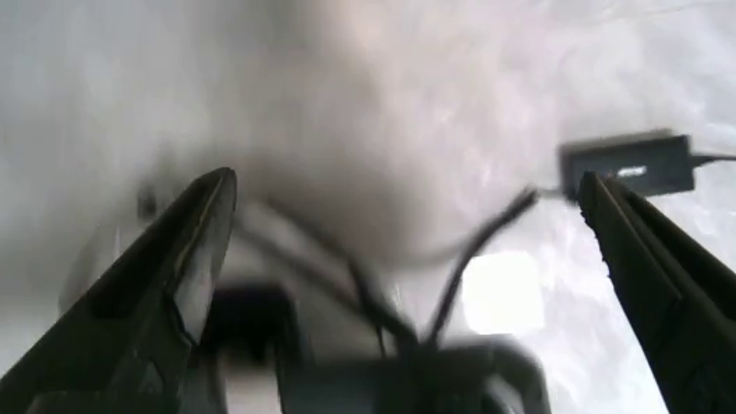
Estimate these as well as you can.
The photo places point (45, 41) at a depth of thirty-four inches.
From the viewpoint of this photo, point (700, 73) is twenty-nine inches away.
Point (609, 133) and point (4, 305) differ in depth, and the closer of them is point (609, 133).
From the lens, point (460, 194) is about thirty-two inches away.
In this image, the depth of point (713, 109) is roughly twenty-nine inches.
